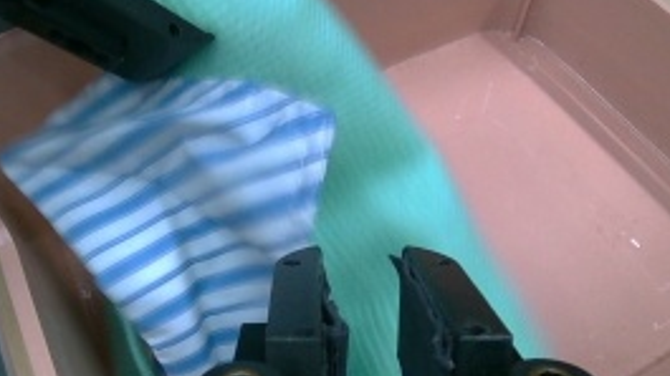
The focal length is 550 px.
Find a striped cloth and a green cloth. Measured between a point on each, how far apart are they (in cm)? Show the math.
Striped cloth: at (168, 172), depth ≈ 13.4 cm
Green cloth: at (284, 46), depth ≈ 12.5 cm
Gap across the image ≈ 4.0 cm
Depth gap = 13.4 − 12.5 = 0.9 cm
Total distance = √(gap across the image² + depth gap²) = √(4.0² + 0.9²) = 4.1 cm
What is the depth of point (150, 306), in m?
0.129
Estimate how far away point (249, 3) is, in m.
0.133
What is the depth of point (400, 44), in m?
0.263
